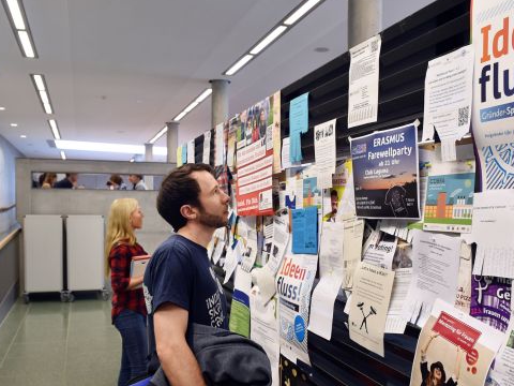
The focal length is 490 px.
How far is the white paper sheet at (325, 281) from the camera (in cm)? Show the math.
Edges: (337, 221), (321, 337)
Physical size ≈ 34.1 cm
Size in pixels = √((337 − 321)² + (337 − 221)²) = 117 px
Depth = focal length × physical size / size in pixels = 490 × 34.1 / 117 = 142.8 cm
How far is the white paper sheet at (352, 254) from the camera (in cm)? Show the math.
Edges: (350, 219), (349, 289)
Physical size ≈ 18.9 cm
Size in pixels = √((350 − 349)² + (289 − 219)²) = 70 px
Depth = focal length × physical size / size in pixels = 490 × 18.9 / 70 = 132.3 cm
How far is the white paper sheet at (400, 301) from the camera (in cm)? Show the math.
Edges: (407, 267), (396, 333)
Physical size ≈ 15.5 cm
Size in pixels = √((407 − 396)² + (333 − 267)²) = 67 px
Depth = focal length × physical size / size in pixels = 490 × 15.5 / 67 = 113.4 cm
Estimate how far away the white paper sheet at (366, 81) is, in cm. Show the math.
Edges: (366, 40), (363, 125)
Physical size ≈ 22.3 cm
Size in pixels = √((366 − 363)² + (125 − 40)²) = 85 px
Depth = focal length × physical size / size in pixels = 490 × 22.3 / 85 = 128.6 cm
